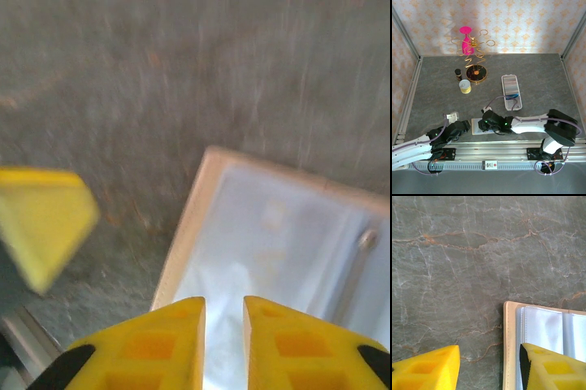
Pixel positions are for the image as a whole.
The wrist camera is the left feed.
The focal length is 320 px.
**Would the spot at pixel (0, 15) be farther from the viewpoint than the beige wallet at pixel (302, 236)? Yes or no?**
yes

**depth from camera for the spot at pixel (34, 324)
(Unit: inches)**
8.7 in, roughly.

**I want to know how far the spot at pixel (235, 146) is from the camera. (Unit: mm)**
It's roughly 156 mm from the lens.

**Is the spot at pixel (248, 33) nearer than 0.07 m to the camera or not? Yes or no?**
no

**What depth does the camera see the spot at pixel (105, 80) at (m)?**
About 0.220 m from the camera.

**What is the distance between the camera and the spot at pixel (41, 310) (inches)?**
Around 8.6 in.

